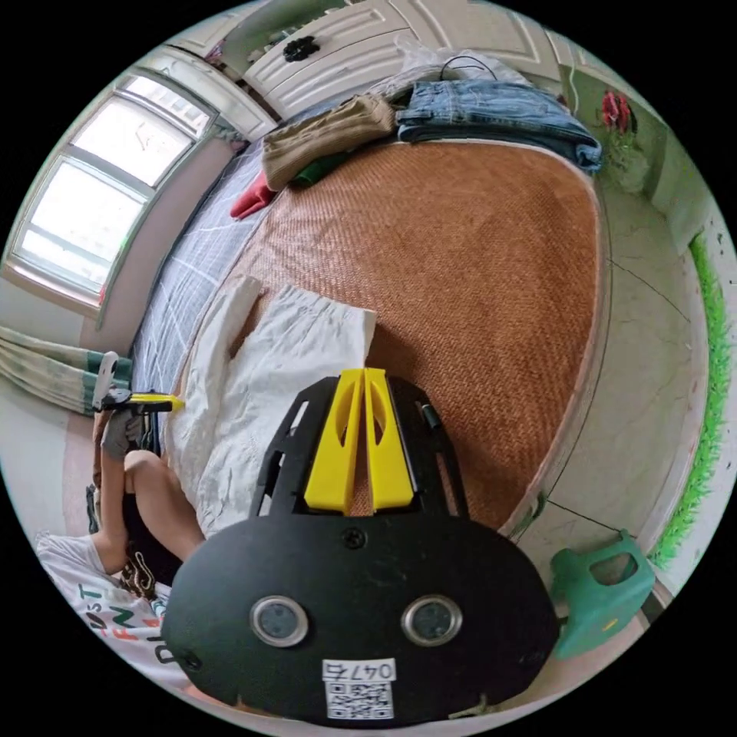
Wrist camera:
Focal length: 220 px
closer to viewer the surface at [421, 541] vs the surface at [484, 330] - The surface at [421, 541]
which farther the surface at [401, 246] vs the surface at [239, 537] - The surface at [401, 246]
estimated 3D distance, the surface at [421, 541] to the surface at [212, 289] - 63.9 cm
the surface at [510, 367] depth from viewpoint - 15.5 cm
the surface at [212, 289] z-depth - 44.3 cm
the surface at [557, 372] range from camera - 13.9 cm
